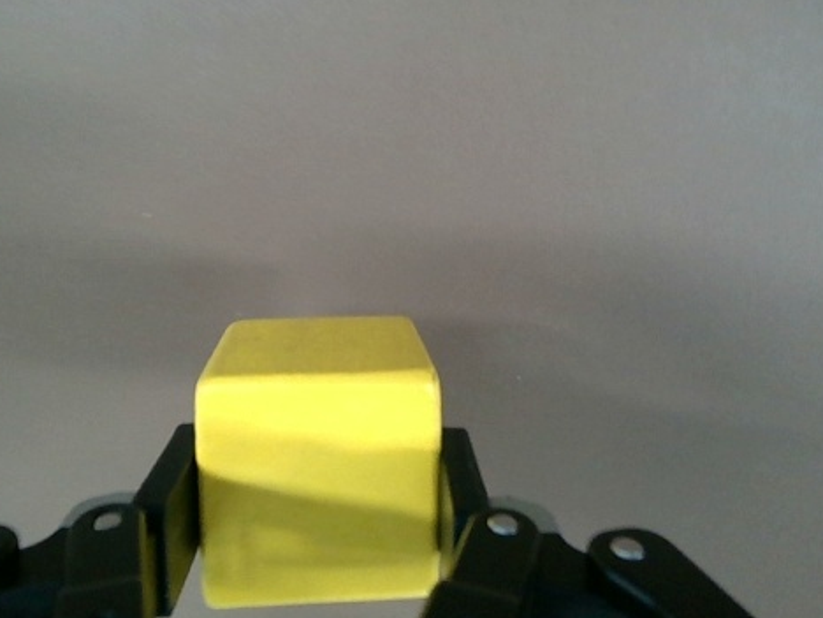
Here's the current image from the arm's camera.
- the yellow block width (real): 5 centimeters.
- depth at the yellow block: 14 centimeters.
